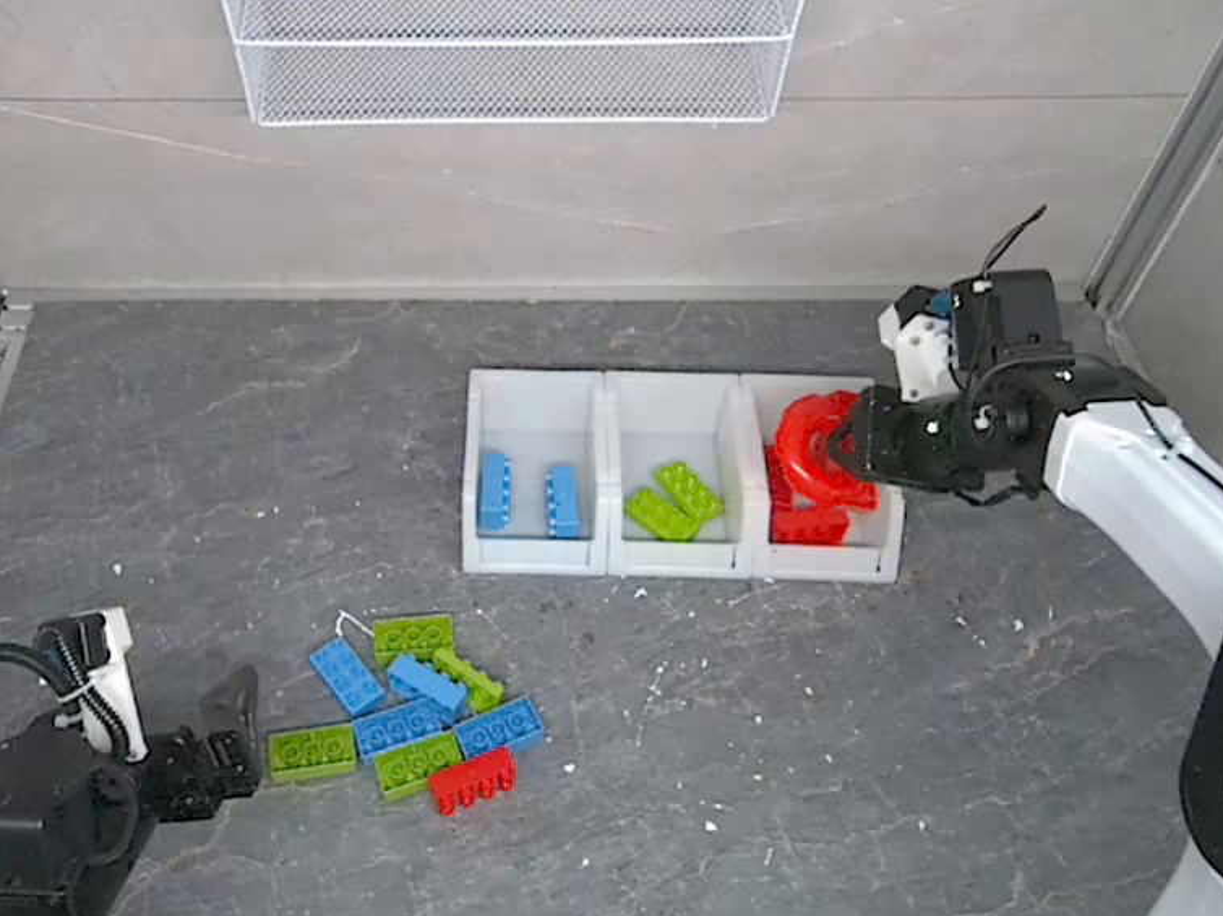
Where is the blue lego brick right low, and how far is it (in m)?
(565, 503), 1.031 m
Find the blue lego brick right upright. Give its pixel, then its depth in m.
(497, 470), 1.051 m
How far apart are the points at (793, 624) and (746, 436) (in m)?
0.163
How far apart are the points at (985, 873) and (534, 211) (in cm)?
70.0
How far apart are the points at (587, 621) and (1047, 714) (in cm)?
37.1
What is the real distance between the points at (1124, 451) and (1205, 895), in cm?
21.7
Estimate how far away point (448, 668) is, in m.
0.935
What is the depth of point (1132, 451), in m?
0.621
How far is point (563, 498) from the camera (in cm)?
103.2
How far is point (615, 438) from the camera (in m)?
1.020
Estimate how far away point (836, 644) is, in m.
0.984
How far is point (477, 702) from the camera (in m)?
0.933
